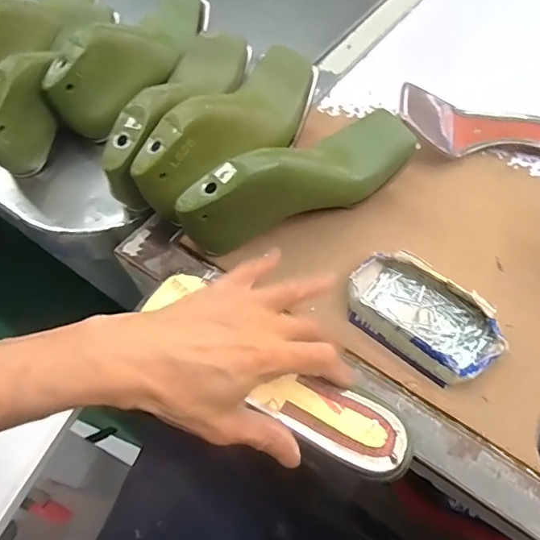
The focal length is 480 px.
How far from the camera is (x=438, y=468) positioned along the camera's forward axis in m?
0.360

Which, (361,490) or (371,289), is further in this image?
(361,490)

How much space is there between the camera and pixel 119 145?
452 mm

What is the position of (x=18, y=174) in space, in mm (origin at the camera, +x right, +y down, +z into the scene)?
(-269, -104, 550)

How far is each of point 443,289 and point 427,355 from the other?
0.074 metres

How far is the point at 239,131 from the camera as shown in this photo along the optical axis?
0.488 meters

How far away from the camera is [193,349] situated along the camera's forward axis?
28.4cm

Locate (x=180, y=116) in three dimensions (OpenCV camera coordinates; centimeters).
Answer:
(-7.9, -13.8, 43.9)

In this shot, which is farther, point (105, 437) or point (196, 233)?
point (105, 437)

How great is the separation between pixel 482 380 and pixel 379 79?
0.383 meters

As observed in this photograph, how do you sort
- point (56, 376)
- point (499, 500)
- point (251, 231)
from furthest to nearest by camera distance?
1. point (251, 231)
2. point (499, 500)
3. point (56, 376)

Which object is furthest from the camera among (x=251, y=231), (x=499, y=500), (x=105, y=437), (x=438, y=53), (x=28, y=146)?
(x=105, y=437)

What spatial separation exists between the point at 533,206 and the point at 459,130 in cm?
11.5

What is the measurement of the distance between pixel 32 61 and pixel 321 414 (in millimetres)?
457

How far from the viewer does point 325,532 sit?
53.4cm

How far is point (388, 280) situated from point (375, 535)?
0.990 feet

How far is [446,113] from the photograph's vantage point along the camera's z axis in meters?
0.515

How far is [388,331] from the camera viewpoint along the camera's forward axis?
0.398 m

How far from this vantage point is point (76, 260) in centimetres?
58.8

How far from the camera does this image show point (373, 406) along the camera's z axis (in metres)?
0.333

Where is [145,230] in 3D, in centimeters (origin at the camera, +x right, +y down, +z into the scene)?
(-12.3, -4.1, 50.1)

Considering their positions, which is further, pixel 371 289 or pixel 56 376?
pixel 371 289

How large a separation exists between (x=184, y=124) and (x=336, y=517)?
44.6 centimetres
